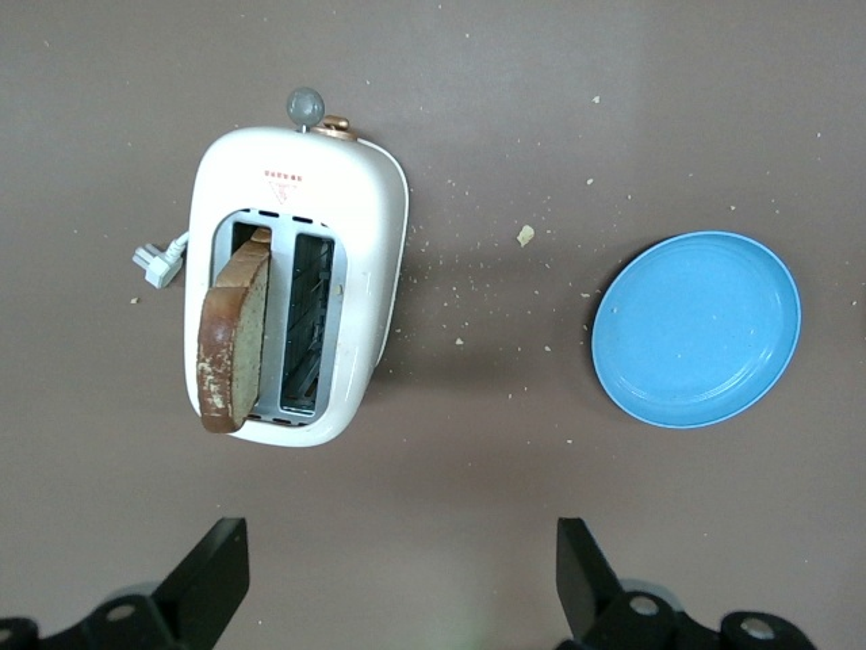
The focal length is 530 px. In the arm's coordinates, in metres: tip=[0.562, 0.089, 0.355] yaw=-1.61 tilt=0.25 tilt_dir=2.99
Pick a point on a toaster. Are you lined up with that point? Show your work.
Toaster: at (367, 203)
Going straight down, the gripper lands at: (436, 272)
Error right in the picture ≈ -0.038 m
Error up in the picture ≈ 0.081 m
Picture right, in the arm's axes = (cos(yaw), sin(yaw)) = (cos(-1.61), sin(-1.61)) = (-0.039, -0.999)
Picture up, in the arm's axes = (-sin(yaw), cos(yaw)) = (0.999, -0.039)
Move = error right × picture right + error up × picture up = -0.038 × (-0.039, -0.999) + 0.081 × (0.999, -0.039) = (0.082, 0.035) m
Goal = tip + move = (0.562, 0.089) + (0.082, 0.035) = (0.644, 0.124) m
Distance to move = √(0.082² + 0.035²) = 0.089 m
Lined up (within 0.02 m)? 0.089 ≥ 0.02, so no
